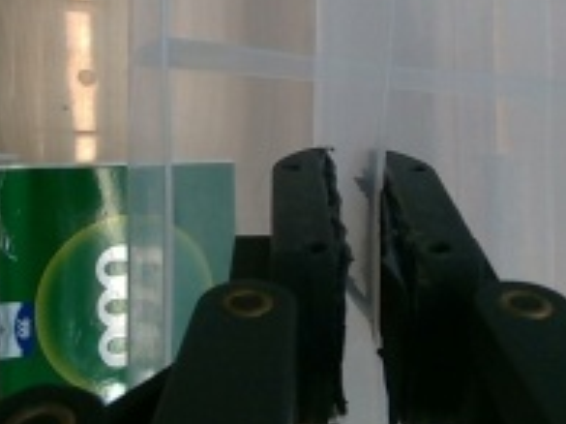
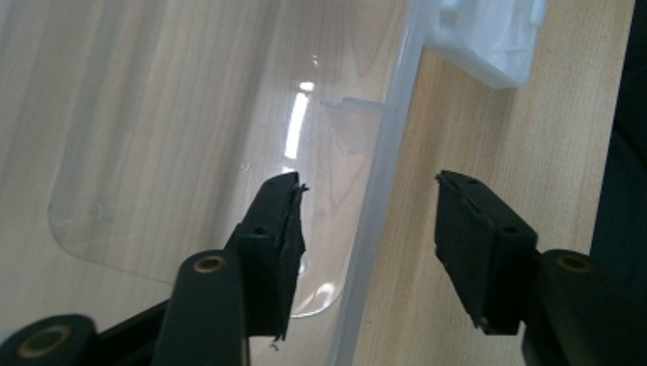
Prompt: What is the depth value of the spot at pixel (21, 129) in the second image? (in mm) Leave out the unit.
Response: 221

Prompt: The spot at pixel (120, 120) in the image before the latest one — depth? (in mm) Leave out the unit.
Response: 269

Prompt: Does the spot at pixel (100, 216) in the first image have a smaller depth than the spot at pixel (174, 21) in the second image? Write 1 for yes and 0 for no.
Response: 1

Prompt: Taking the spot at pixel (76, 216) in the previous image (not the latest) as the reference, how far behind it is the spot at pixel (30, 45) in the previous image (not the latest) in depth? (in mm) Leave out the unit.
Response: 67

